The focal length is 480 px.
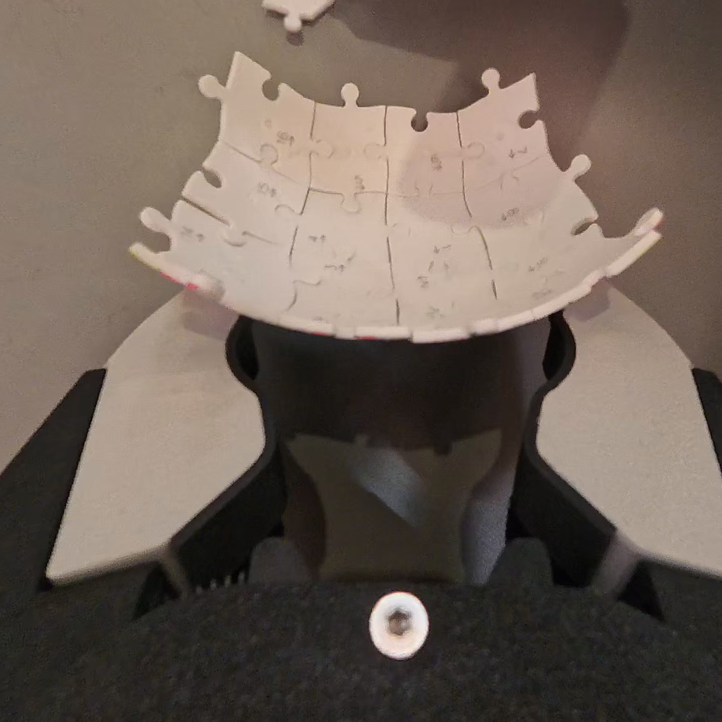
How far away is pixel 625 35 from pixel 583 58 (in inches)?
0.86

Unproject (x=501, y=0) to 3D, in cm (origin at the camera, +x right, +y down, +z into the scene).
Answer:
(5.2, -13.2, 15.3)

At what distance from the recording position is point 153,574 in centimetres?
6.5

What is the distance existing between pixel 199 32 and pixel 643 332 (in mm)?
156

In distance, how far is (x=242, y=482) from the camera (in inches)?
2.84

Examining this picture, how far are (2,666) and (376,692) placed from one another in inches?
1.55

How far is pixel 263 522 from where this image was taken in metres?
0.08

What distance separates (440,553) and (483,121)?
13.3cm

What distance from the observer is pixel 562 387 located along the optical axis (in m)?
0.08

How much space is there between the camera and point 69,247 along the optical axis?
14.0 centimetres

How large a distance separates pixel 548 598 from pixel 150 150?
15.0 centimetres

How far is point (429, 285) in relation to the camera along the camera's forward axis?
0.12 m

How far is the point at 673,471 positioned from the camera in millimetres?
68

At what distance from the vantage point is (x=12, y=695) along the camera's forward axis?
2.22 inches

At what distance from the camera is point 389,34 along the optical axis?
5.88 inches

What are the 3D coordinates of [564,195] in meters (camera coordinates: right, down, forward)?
(0.057, -0.046, 0.122)

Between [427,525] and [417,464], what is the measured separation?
0.70 inches

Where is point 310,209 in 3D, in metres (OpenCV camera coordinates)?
(-0.014, -0.045, 0.138)
